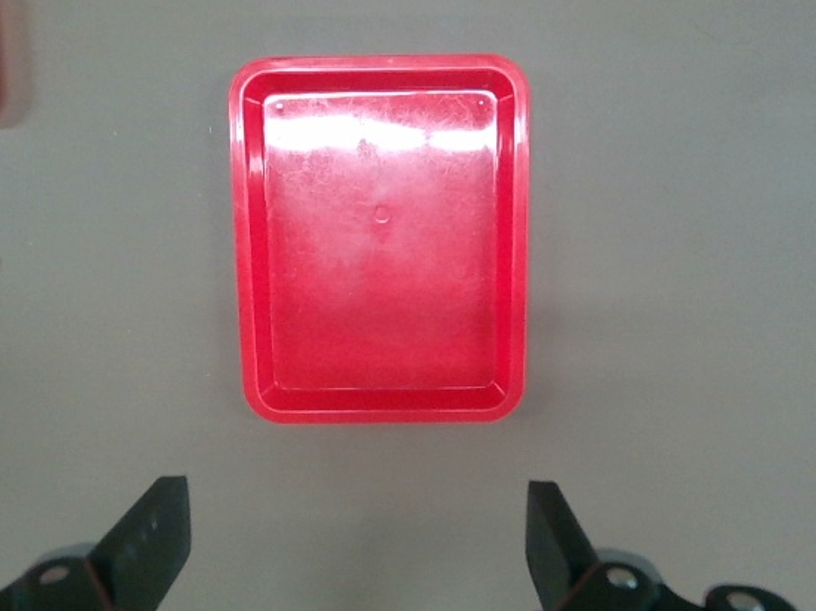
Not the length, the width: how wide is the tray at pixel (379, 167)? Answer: The span of the tray at pixel (379, 167) from edge to edge is 10.4in.
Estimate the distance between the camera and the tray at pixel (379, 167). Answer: Measured from the camera, the tray at pixel (379, 167) is 21.2in away.
